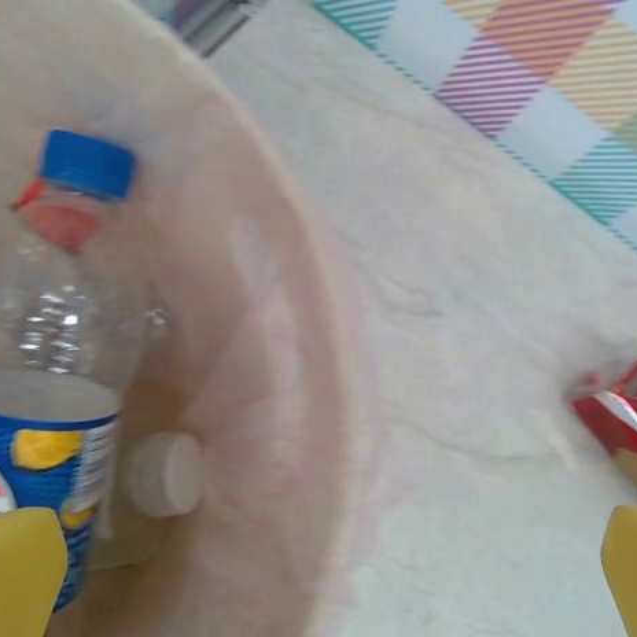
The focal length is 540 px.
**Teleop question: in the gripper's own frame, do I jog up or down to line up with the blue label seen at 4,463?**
down

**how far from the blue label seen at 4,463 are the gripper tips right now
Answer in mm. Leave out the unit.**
139

